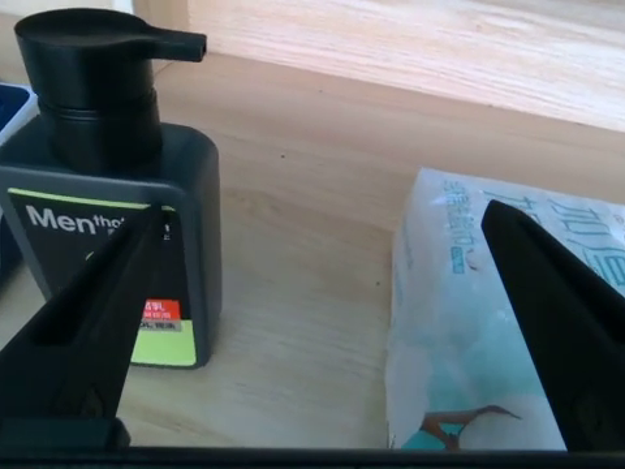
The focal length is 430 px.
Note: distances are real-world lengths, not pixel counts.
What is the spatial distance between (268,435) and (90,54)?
0.15m

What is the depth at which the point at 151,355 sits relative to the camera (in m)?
0.18

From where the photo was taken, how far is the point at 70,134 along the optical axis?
0.383ft

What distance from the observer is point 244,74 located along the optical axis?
38.5cm

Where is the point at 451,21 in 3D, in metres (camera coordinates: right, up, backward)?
(0.114, 0.176, -0.353)

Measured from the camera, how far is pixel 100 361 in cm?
7.8

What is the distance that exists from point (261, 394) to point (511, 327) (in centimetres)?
10.4

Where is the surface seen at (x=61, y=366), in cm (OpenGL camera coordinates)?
(-4.1, -2.2, -6.7)

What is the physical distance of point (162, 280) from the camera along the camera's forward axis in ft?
0.49

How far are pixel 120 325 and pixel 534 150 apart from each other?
0.35 metres

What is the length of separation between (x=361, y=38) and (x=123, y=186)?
1.042 ft

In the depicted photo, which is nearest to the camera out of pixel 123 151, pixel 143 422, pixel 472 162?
pixel 123 151

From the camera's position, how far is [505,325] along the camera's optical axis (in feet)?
0.50

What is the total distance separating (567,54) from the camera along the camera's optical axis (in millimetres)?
350

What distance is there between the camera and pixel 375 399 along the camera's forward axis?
0.19m

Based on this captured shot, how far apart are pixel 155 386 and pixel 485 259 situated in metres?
0.15

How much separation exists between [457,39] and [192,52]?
314 millimetres

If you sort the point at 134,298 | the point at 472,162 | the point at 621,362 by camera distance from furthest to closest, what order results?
the point at 472,162 > the point at 134,298 > the point at 621,362

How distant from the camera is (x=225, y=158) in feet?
0.98

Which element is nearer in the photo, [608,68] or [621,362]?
[621,362]

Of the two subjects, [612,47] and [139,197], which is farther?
[612,47]

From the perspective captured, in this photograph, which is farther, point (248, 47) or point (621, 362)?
point (248, 47)

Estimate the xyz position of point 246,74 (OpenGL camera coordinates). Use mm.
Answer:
(-61, 146, -385)
